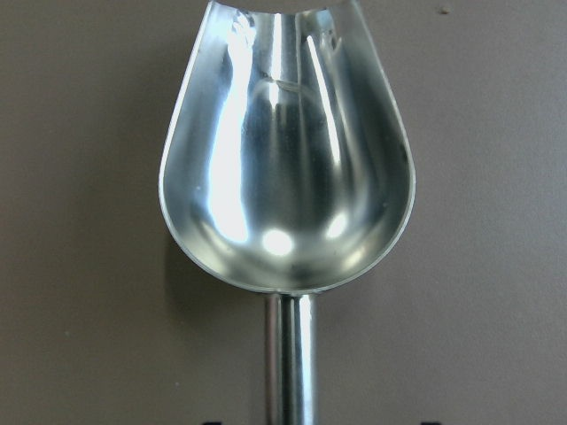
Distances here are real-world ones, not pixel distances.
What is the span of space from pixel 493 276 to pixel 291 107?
0.122 meters

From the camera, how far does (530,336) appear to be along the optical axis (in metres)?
0.187

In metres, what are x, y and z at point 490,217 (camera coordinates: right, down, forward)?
(0.098, 0.003, 0.196)

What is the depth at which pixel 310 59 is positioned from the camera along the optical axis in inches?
6.91

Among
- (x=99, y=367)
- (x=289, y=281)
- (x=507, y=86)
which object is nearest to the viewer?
(x=289, y=281)

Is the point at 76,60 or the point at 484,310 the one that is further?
the point at 76,60

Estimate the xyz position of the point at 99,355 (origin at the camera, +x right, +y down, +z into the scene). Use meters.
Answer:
(-0.084, 0.066, 0.187)

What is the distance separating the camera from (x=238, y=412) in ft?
0.599

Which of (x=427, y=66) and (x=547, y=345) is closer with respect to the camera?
(x=547, y=345)

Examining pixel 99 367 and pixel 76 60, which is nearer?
pixel 99 367

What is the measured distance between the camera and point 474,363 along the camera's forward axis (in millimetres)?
185

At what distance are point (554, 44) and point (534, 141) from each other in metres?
0.054

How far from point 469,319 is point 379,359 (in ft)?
0.150

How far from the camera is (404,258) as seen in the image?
19.3cm

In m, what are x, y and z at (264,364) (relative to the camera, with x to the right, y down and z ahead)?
(-0.009, 0.069, 0.184)

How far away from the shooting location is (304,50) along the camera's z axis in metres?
0.181

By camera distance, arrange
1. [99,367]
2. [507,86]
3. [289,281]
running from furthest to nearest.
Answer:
[507,86] > [99,367] > [289,281]

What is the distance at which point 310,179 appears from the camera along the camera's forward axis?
0.552 feet

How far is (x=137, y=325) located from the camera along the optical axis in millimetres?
189

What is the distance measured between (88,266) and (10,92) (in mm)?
100

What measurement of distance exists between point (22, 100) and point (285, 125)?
141mm

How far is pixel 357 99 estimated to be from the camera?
169 millimetres

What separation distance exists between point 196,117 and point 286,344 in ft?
0.284
